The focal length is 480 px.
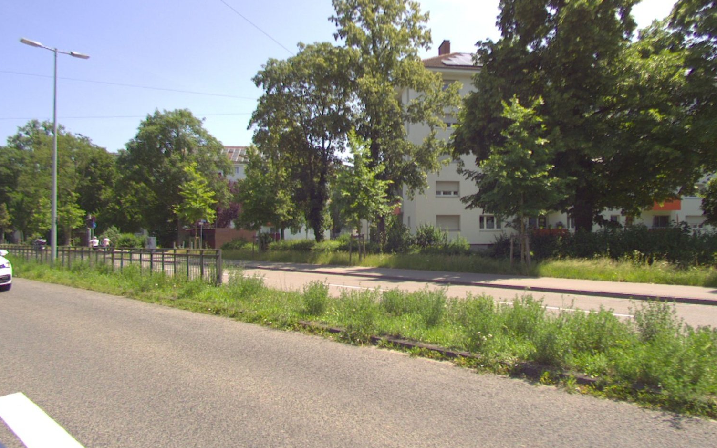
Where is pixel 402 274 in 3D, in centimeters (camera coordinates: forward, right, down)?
(1756, 163, 182)

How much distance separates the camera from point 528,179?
53.2 ft

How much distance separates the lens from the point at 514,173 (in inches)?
662

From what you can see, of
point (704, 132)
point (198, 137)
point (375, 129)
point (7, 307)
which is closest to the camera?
point (7, 307)

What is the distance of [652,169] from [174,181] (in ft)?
128

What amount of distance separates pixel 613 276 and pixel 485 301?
600 centimetres

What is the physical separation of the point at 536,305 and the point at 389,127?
61.8ft

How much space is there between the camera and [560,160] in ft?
62.6

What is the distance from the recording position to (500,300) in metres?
10.8

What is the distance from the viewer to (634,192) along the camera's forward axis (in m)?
24.7

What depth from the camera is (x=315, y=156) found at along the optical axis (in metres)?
29.7

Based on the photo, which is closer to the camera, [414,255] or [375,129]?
[414,255]

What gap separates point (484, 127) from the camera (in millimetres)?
20420

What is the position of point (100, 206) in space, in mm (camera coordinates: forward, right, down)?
(69288, -36645, -2438)

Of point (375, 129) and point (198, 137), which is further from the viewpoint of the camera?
point (198, 137)

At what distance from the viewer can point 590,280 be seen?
14.1 metres

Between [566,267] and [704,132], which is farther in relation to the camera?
[704,132]

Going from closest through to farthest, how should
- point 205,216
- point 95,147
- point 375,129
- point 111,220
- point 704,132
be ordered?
point 704,132, point 375,129, point 205,216, point 111,220, point 95,147

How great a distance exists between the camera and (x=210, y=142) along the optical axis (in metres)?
48.8

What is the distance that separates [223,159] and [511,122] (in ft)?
120

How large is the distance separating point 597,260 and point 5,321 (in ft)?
59.6

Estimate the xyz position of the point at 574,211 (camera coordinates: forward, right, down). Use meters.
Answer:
(21.90, 10.09, -0.56)

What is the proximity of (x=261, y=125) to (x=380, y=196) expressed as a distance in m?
14.2
